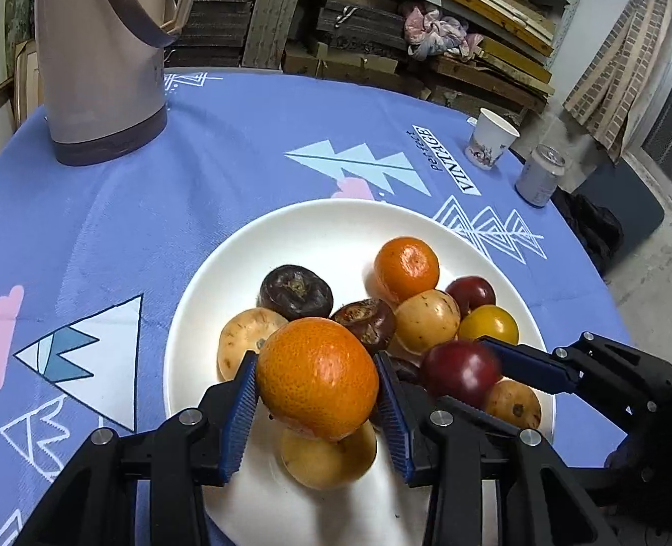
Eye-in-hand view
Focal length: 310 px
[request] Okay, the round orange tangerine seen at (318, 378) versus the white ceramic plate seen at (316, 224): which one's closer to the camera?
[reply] round orange tangerine
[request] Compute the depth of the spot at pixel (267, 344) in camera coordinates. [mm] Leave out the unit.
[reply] 106
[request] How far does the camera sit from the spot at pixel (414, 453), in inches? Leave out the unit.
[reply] 2.7
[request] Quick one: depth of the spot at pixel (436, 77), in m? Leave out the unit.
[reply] 1.093
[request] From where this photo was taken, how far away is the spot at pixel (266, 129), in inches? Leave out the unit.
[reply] 13.2
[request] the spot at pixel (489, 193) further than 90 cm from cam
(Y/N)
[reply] N
